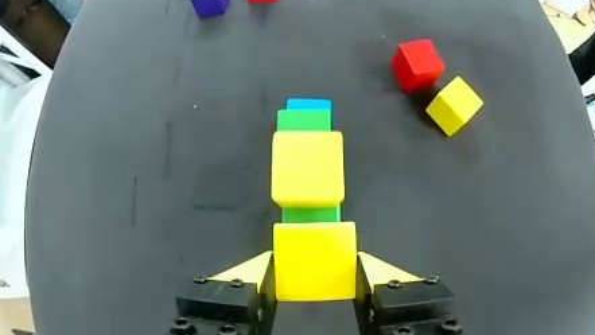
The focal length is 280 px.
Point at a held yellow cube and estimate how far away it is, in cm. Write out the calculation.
Position in the image: (314, 257)
Edge pixels: (273, 262), (356, 262)
Size in pixels = 356 − 273 = 83 px
True size ≈ 3.1 cm
Depth = focal length × true size ÷ size in pixels = 280 × 3.1 ÷ 83 = 10.5 cm
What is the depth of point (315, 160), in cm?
12.1
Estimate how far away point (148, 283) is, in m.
0.185
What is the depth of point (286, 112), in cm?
16.4
